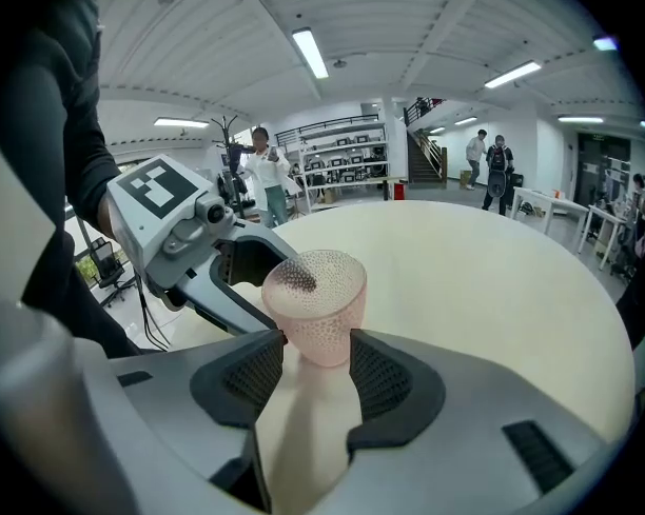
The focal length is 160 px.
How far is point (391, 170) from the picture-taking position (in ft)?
10.689

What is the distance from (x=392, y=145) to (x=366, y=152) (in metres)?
0.632

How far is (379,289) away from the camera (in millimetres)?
264

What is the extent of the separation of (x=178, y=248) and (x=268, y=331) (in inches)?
3.86

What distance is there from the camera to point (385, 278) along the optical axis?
283mm

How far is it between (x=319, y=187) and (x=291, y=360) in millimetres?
3885

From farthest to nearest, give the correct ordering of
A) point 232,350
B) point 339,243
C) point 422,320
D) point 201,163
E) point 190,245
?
1. point 201,163
2. point 339,243
3. point 422,320
4. point 190,245
5. point 232,350

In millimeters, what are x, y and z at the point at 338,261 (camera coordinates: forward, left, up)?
(141, -14, -4)

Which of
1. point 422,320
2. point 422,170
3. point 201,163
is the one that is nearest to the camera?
point 422,320

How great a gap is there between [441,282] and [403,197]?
365.8cm

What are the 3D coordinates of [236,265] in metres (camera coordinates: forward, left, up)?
(0.176, 0.103, -0.011)

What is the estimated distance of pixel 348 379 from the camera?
148 millimetres

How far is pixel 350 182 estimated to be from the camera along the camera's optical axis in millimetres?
3393

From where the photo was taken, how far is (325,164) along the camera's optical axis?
3.407 meters

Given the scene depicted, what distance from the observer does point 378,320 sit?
21.1cm

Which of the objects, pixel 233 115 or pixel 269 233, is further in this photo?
pixel 233 115

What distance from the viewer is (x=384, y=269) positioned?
1.006 feet

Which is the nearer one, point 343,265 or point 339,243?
point 343,265

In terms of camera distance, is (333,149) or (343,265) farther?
(333,149)

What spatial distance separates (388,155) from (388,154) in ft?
0.083

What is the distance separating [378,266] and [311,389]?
0.246 metres

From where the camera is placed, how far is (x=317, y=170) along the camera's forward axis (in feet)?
11.143

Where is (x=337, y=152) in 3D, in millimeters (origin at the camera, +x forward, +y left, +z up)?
(3230, -368, 2415)
